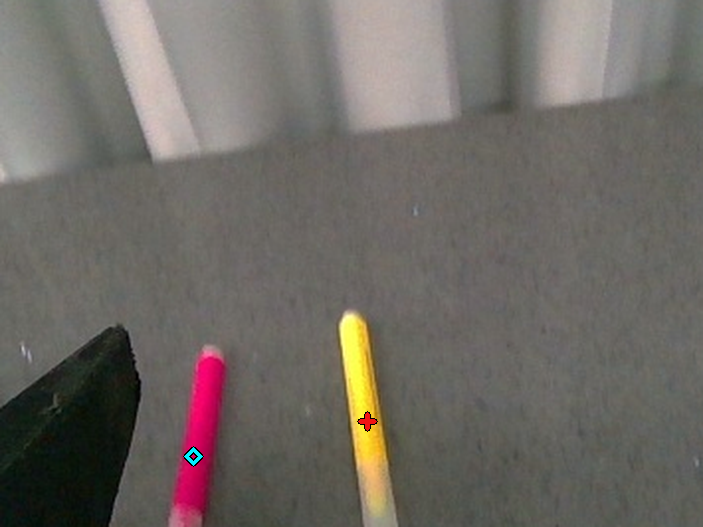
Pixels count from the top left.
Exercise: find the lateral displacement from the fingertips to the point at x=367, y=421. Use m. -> left: 0.016 m
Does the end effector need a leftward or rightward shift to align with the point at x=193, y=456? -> left
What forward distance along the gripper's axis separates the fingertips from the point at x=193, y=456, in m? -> around 0.197 m
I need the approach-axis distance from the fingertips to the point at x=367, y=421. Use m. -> around 0.209 m
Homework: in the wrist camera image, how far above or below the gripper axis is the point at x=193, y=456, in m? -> down: 0.251 m
